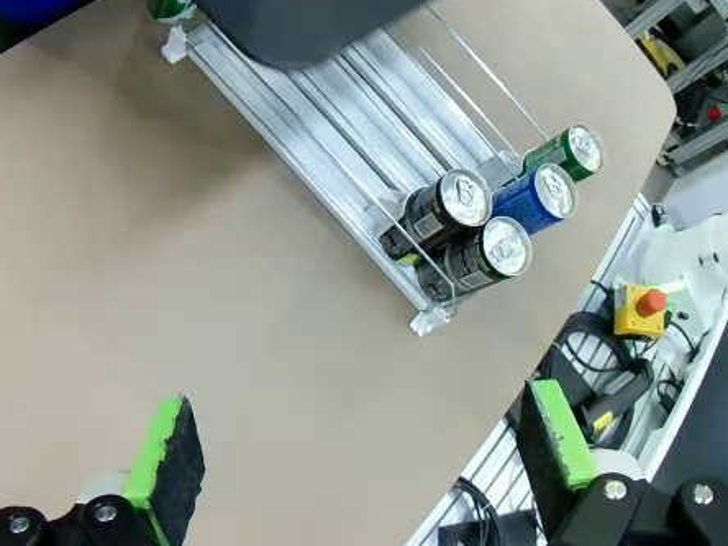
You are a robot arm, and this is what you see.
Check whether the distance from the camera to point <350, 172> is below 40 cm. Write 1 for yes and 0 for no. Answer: 0
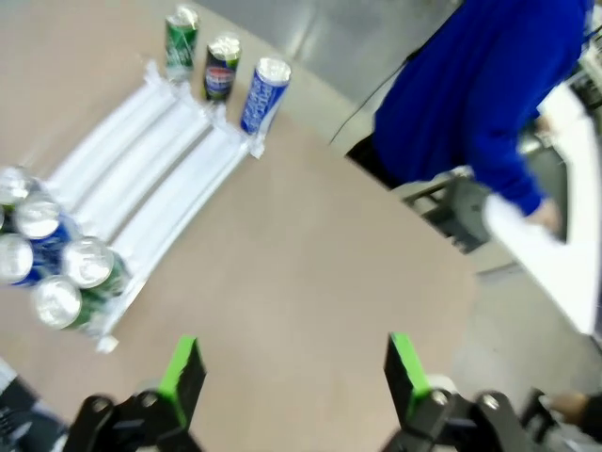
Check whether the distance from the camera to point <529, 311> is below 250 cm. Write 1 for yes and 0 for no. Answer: 1
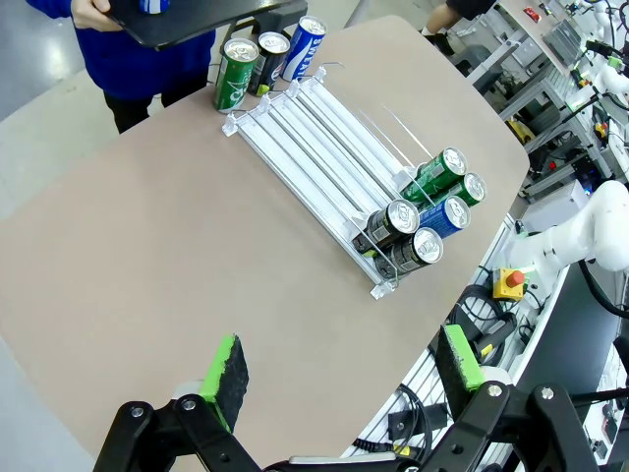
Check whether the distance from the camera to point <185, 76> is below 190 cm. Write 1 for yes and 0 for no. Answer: 1
